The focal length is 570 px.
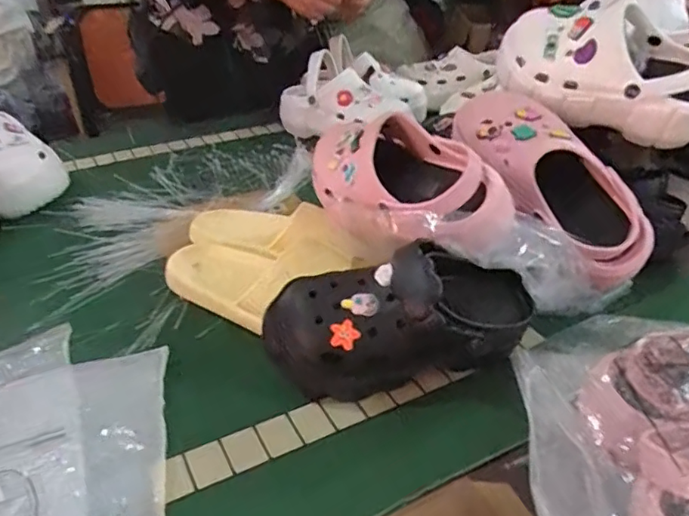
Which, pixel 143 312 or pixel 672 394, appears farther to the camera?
pixel 143 312

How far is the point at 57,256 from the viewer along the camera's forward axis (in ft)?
2.35

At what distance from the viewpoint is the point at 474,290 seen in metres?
0.55

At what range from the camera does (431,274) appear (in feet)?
1.58

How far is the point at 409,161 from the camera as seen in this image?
0.70m

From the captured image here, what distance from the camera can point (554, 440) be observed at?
446 millimetres

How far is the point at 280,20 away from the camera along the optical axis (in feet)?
3.44

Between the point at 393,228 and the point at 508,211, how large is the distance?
0.367ft

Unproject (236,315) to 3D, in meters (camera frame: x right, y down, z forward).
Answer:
(-0.114, 0.061, 0.599)

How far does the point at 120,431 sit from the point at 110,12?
4.947ft

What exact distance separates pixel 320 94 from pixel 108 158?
1.245ft

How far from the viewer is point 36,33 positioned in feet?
7.91

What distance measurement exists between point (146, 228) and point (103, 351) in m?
0.25

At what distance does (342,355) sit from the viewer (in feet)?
1.59

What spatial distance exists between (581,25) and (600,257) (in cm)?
27.3

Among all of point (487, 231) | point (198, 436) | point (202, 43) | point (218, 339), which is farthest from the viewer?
point (202, 43)

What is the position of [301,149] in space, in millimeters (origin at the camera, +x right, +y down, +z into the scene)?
(-74, -185, 970)

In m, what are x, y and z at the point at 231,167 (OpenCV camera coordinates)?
(-0.188, -0.150, 0.944)

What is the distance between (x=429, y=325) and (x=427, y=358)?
4.2 centimetres

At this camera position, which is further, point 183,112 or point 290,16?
point 183,112

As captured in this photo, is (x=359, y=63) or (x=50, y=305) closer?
(x=50, y=305)

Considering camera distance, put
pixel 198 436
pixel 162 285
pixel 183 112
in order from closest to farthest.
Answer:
pixel 198 436
pixel 162 285
pixel 183 112

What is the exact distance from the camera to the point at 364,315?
0.49 metres
